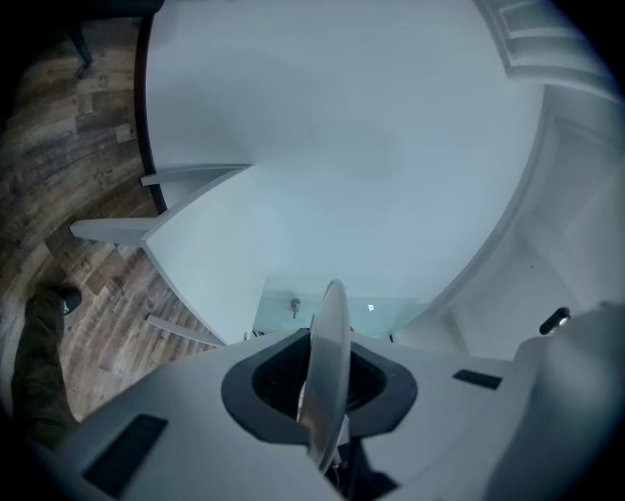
Operator: Give me the depth of the surface at [435, 187].
(A) 51.5 inches (B) 25.4 inches
Robot: B
Operator: Camera-to-surface at [428, 205] range?
(A) 49.7 inches (B) 28.1 inches
Robot: B
Operator: Which of the surface at [275, 258] and the surface at [396, 142] is the camera farther from?
(A) the surface at [396, 142] (B) the surface at [275, 258]
Robot: B
Operator: Camera distance of the surface at [333, 217]?
(A) 19.8 inches (B) 12.5 inches (C) 31.5 inches
Robot: C
Operator: I'd like to know which is nearer the camera: the surface at [323, 157] or the surface at [440, 345].
(A) the surface at [440, 345] (B) the surface at [323, 157]
Robot: B
Operator: Distance, the surface at [440, 345] to the surface at [435, 187]?
(A) 180.2 inches (B) 21.4 inches (C) 43.5 inches (D) 88.6 inches
Robot: D
Operator: Estimate the distance that separates the surface at [428, 205] and the surface at [396, 142].
(A) 9.8 inches (B) 15.8 inches (C) 6.0 inches (D) 3.7 inches
Robot: B
Operator: Give the 3D distance separating the surface at [323, 157] and the surface at [275, 258].
(A) 17.4 inches (B) 39.0 inches (C) 58.2 inches (D) 26.1 inches
Robot: D
